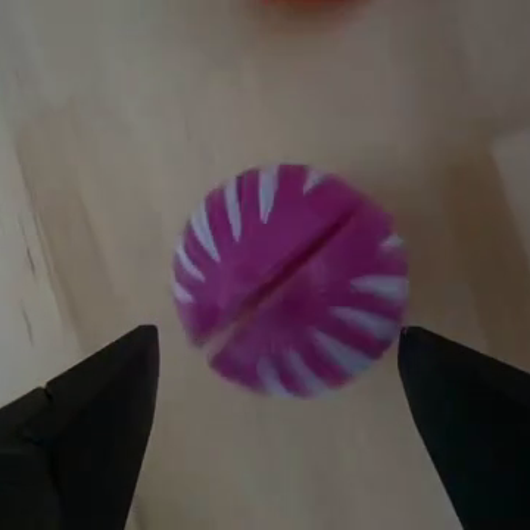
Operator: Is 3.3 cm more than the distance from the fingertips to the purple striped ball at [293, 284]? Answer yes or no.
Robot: yes
